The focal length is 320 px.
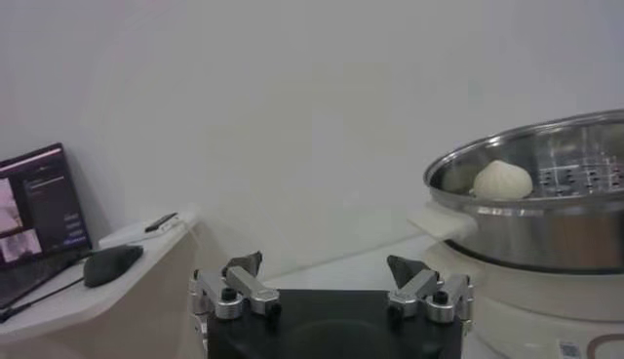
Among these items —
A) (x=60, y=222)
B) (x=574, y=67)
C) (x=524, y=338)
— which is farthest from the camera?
(x=60, y=222)

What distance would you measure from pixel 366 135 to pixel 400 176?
11.8 cm

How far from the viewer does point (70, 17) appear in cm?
66.6

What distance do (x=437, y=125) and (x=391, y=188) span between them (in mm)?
166

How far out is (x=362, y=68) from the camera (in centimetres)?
66.3

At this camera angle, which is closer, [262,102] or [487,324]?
[487,324]

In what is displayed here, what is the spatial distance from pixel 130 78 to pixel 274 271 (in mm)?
538

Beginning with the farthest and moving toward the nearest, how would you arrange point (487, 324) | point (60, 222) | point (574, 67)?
point (60, 222)
point (574, 67)
point (487, 324)

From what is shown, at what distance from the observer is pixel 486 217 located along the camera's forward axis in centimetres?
32.1

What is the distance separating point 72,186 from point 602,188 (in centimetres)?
96.9

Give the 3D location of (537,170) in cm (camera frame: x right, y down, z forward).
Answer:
(33.8, -1.6, 47.9)

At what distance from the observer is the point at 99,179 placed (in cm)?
74.0

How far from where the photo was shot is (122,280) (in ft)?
1.61

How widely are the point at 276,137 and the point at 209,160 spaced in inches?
6.38

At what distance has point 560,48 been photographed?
62.0cm

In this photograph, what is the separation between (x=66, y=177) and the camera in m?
0.72

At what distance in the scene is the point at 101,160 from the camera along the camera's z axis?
2.394 ft

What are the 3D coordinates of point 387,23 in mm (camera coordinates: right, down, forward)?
(149, -315, 642)

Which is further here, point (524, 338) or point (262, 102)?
point (262, 102)

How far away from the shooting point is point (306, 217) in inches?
29.01

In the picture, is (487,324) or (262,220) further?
(262,220)

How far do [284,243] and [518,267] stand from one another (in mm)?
519

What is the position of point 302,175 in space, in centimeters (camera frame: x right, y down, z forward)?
(-2.4, -1.2, 71.7)
